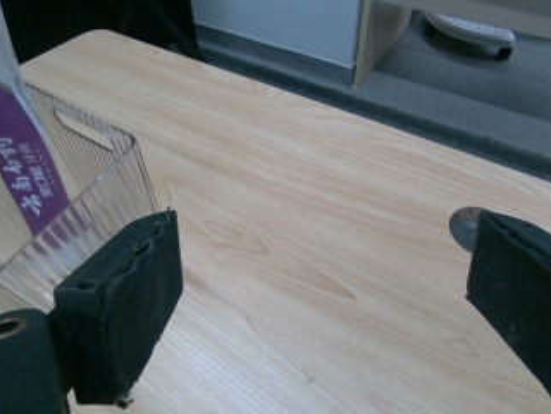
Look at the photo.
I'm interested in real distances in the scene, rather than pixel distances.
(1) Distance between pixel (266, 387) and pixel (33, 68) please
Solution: 47.4 cm.
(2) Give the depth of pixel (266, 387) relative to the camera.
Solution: 22.5 cm.
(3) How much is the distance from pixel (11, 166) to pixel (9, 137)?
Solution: 1.9 cm.
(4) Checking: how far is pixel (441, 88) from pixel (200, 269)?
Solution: 142.8 cm.
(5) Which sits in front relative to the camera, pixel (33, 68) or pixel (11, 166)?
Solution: Pixel (11, 166).
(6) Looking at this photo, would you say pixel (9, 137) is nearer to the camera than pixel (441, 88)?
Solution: Yes.
